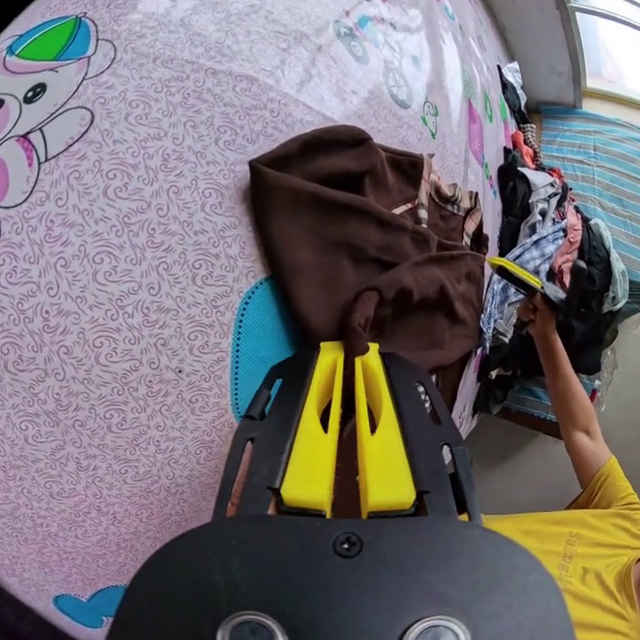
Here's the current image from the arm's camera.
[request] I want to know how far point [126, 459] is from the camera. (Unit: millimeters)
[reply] 117 millimetres
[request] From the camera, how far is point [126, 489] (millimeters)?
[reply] 116 millimetres
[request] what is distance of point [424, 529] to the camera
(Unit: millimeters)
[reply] 42 millimetres
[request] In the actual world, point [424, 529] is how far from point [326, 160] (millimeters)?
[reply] 205 millimetres
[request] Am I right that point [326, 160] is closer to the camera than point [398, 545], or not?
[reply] no
